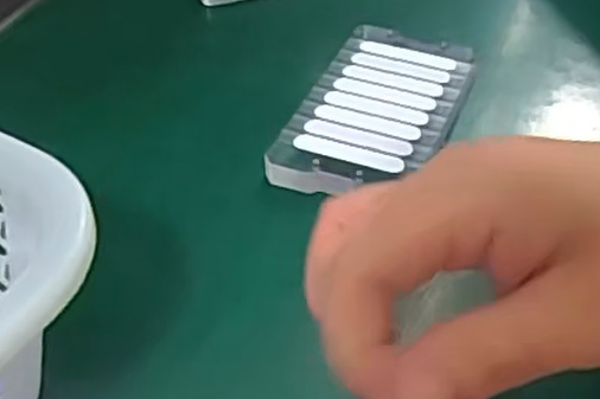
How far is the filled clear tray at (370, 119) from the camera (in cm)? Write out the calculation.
Endpoints: (267, 181), (471, 51)
True size ≈ 11.5 cm
Size in the image = √((471 − 267)² + (181 − 51)²) = 242 px
Focal length ≈ 820 px
Depth = focal length × true size ÷ size in the image = 820 × 11.5 ÷ 242 = 39.0 cm
